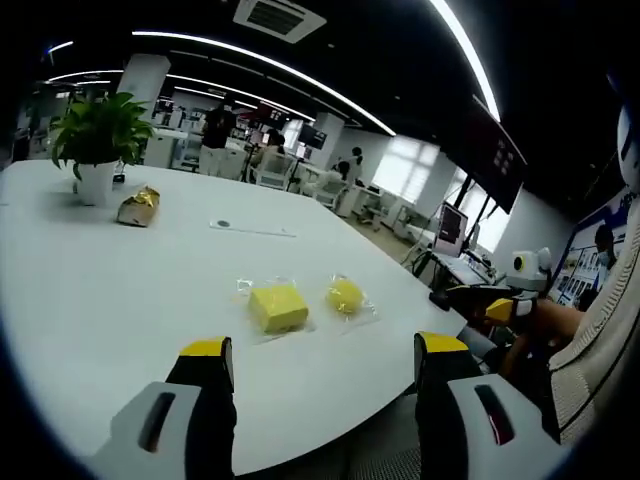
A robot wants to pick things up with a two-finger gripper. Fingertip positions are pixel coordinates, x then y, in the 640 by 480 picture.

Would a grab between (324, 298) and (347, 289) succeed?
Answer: Yes

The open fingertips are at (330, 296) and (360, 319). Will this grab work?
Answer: No

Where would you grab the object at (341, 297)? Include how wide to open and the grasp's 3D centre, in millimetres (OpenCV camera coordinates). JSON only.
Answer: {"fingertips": [[326, 290], [360, 309]], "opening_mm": 90, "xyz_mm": [45, 137, 475]}

